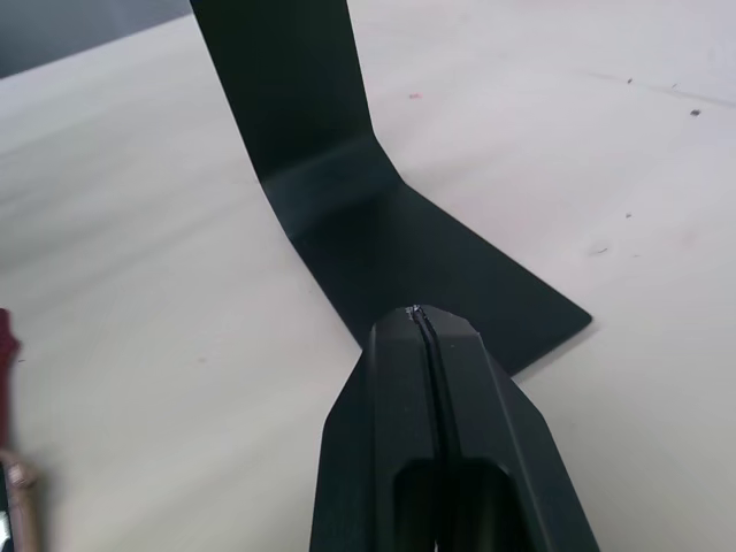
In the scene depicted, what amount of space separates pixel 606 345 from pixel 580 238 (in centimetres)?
4.7

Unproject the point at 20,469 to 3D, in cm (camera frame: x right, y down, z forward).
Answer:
(-10.0, 5.5, 12.8)

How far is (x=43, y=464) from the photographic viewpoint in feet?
0.426

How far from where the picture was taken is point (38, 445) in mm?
135

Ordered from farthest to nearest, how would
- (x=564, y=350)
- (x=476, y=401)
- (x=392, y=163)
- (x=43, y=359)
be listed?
(x=392, y=163) > (x=43, y=359) > (x=564, y=350) > (x=476, y=401)

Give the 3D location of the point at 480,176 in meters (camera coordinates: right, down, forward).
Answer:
(0.049, -0.044, 0.200)

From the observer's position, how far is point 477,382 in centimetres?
6.6

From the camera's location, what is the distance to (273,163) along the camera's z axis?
0.186m

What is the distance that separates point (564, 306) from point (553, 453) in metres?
0.085

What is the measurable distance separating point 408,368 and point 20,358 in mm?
170

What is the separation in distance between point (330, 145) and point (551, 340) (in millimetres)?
118

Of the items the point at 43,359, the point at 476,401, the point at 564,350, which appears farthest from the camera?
the point at 43,359

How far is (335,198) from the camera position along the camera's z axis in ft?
0.642

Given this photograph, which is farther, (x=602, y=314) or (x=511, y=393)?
(x=602, y=314)

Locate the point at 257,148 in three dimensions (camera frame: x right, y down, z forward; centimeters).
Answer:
(-4.5, -5.0, 17.9)

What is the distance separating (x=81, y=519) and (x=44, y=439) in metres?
0.035

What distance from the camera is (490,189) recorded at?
7.52 inches

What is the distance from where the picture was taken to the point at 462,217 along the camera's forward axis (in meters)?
0.181

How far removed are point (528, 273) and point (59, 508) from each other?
5.98 inches

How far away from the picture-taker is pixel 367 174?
19.9 cm

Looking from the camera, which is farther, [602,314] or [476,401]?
[602,314]

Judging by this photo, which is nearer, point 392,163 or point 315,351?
point 315,351

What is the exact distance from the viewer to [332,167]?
0.194 metres
